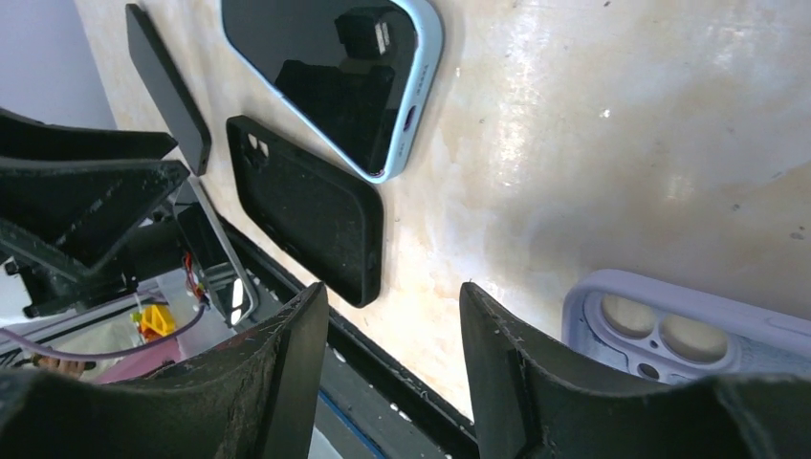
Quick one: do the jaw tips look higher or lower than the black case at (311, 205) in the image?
Lower
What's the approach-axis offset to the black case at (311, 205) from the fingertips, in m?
0.090 metres
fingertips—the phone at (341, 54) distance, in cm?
9.7 centimetres
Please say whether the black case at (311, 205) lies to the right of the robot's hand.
No
